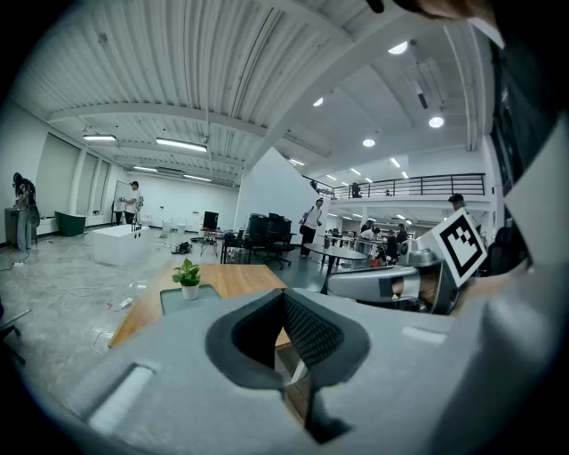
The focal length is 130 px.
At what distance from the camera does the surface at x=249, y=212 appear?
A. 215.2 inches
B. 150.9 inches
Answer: B. 150.9 inches
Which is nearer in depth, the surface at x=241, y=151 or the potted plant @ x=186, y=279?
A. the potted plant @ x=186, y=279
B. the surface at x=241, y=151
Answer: A. the potted plant @ x=186, y=279
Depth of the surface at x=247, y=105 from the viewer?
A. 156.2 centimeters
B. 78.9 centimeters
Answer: A. 156.2 centimeters
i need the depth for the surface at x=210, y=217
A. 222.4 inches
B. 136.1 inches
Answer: B. 136.1 inches
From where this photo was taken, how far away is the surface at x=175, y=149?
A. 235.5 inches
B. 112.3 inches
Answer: B. 112.3 inches
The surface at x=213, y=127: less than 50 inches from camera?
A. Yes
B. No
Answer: B. No
